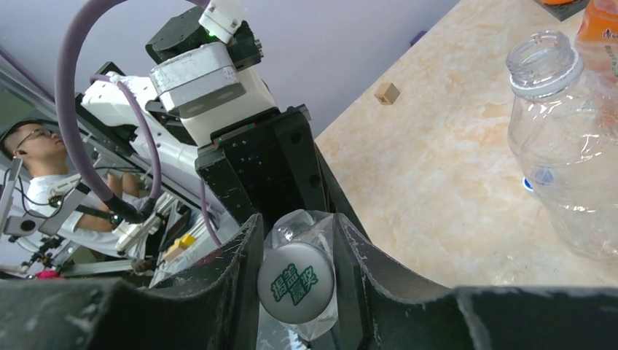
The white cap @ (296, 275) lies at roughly 4.5 inches from the camera.
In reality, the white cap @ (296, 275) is 1.1 inches wide.
